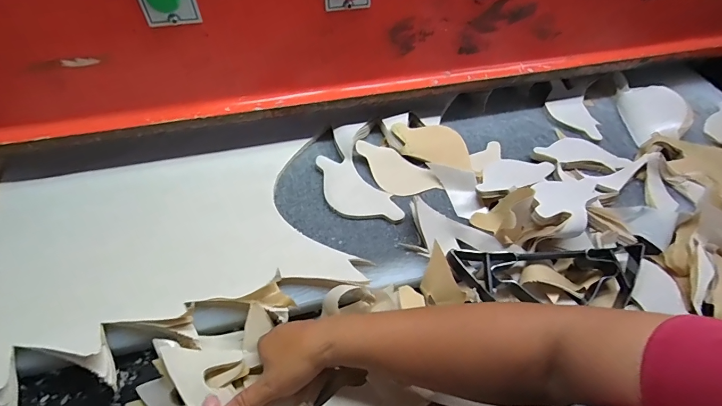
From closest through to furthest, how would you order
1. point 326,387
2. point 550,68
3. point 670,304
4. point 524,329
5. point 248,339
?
point 524,329
point 326,387
point 248,339
point 670,304
point 550,68

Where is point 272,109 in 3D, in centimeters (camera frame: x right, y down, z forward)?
(-13.2, -14.0, 58.2)

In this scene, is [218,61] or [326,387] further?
[218,61]

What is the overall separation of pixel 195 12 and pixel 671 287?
715 mm

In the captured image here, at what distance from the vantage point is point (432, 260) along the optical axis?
514 mm

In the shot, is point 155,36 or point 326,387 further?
point 155,36

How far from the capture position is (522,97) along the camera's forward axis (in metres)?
0.74

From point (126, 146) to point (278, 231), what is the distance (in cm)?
25.4

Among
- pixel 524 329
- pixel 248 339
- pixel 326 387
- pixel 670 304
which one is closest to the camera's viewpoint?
pixel 524 329

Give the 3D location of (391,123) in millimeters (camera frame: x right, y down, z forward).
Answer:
(51, -133, 641)

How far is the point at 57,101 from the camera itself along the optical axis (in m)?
0.50

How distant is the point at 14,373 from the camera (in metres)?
0.43

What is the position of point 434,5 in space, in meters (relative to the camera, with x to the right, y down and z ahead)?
(0.101, -0.272, 0.526)

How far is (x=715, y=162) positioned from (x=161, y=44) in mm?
857

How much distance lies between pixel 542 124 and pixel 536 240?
0.939 feet

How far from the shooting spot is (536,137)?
2.244ft

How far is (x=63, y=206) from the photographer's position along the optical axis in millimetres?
572

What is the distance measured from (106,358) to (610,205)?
2.317ft

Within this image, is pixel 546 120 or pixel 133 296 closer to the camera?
pixel 133 296

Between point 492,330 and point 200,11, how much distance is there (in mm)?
476

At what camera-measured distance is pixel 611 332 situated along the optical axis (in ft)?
0.90

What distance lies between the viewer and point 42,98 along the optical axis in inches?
19.41

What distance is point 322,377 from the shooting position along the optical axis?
0.40 metres
